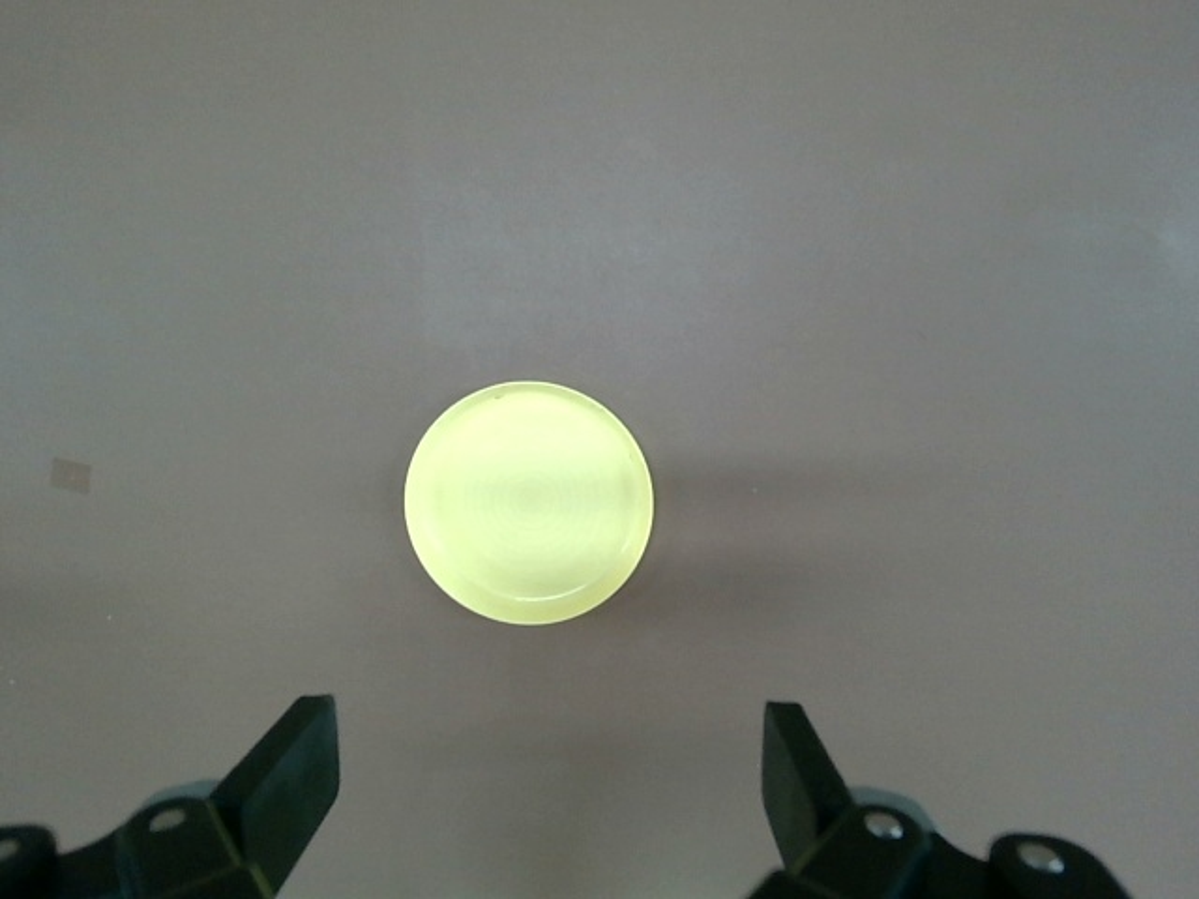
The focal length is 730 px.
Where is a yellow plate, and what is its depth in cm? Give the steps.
Pixel: (529, 504)
Endpoints: (403, 503), (652, 503)
Span in the image = 652 - 403 = 249 px
Physical span ≈ 18.9 cm
Distance from the camera = focal length × physical span / span in the image = 730 × 18.9 / 249 = 55.4 cm
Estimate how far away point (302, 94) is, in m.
0.522
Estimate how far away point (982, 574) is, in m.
0.566
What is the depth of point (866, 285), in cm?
53.8
